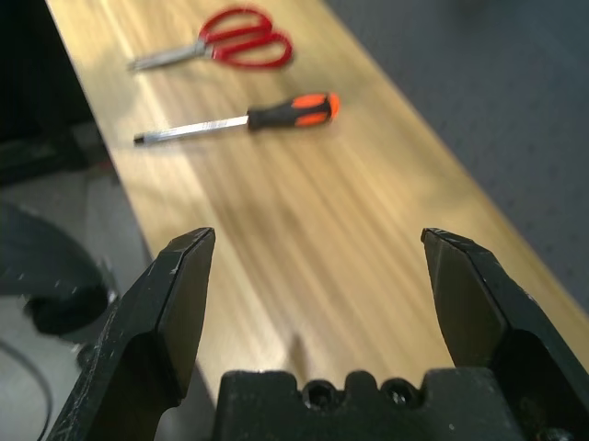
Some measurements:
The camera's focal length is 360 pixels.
How far away from the viewer does the slim screwdriver at pixel column 240, row 119 sit? No need to be exact. Spell it out.
=> thirty-two centimetres
Would you say the red-handled scissors at pixel column 221, row 50 lies more than 20 centimetres from where the camera is? Write 1 for yes and 0 for no.
=> 1
Does pixel column 346, row 258 appear deeper in the image than pixel column 175, row 304? Write 1 for yes and 0 for no.
=> 1
Tell me whether pixel column 156, row 115 is closer to the camera than pixel column 237, row 277. Write 1 for yes and 0 for no.
=> 0
Tell me how far into the scene pixel column 168, row 134 sits, measured from the camera. No need to be exact. Spell it out.
=> thirty centimetres
Find the distance between pixel column 456, row 277 and the camera. No need to be exact. Spell it out.
=> ten centimetres
